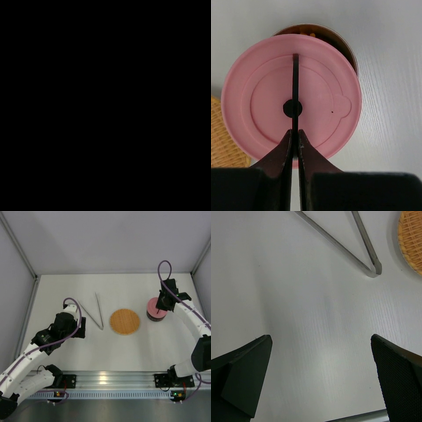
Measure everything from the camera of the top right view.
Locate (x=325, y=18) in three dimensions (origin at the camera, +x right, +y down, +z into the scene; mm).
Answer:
(12, -117, 248)

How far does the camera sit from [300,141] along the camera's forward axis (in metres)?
0.113

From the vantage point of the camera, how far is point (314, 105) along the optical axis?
0.534ft

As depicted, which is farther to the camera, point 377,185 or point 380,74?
point 380,74

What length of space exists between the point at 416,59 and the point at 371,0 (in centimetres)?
10.0

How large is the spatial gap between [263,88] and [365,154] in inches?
8.14

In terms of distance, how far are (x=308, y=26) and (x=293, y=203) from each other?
0.170 meters

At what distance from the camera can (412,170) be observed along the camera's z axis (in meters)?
0.301

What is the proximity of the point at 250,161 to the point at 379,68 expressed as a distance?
23.5cm

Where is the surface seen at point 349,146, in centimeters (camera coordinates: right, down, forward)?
(5.1, 6.3, 29.1)

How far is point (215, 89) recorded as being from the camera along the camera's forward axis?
0.887ft

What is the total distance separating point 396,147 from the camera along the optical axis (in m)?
0.292

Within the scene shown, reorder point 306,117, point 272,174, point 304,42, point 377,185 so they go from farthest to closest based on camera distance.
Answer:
1. point 306,117
2. point 304,42
3. point 272,174
4. point 377,185

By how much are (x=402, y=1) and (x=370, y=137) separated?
19.0 cm

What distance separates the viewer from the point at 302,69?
0.504ft

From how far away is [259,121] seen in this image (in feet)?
0.536

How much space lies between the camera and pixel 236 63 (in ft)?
0.466

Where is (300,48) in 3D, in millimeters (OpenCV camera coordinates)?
(-13, -45, 144)

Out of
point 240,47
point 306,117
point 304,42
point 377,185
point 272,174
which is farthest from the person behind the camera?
point 240,47

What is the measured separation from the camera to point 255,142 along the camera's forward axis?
0.165 m

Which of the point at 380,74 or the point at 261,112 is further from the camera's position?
the point at 380,74

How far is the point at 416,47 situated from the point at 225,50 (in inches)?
10.51

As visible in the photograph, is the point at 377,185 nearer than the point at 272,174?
Yes
